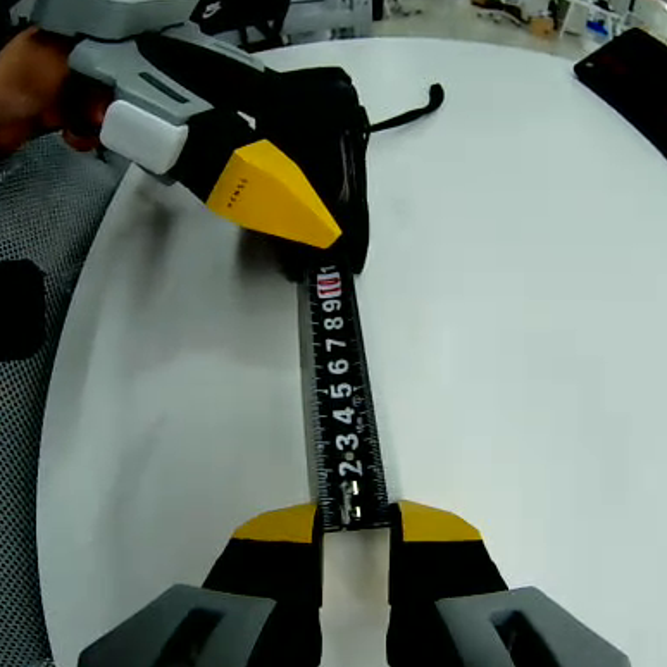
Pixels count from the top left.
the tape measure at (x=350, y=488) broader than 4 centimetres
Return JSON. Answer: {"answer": false}
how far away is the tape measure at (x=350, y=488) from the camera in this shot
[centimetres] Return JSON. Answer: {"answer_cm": 10.6}
